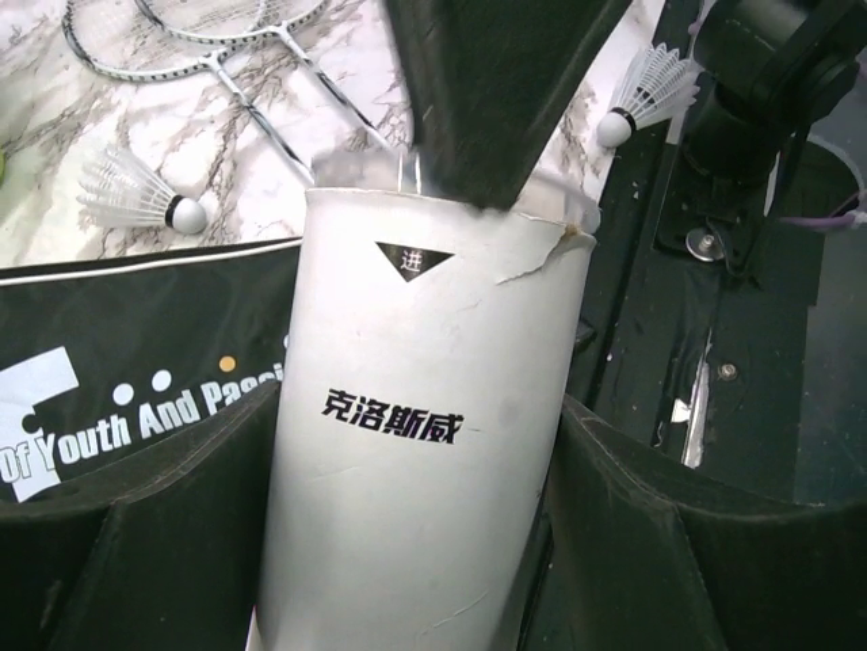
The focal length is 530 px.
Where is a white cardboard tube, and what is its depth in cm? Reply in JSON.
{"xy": [398, 522], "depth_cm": 9.4}
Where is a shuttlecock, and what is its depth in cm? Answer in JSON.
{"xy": [657, 88], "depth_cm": 41.5}
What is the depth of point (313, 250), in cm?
10.2
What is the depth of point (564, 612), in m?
0.288
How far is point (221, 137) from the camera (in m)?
0.458
